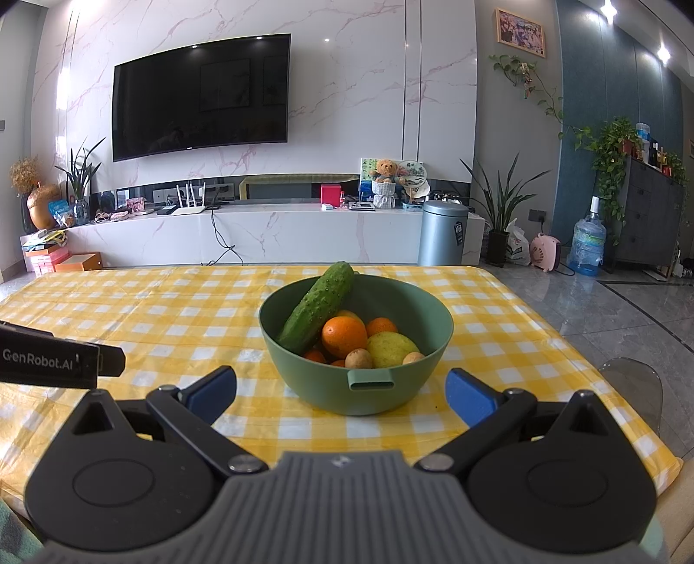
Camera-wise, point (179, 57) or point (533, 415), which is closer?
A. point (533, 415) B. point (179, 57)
A
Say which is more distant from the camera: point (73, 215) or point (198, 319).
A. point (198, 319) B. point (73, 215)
B
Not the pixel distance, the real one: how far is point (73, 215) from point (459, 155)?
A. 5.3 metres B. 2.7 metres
B
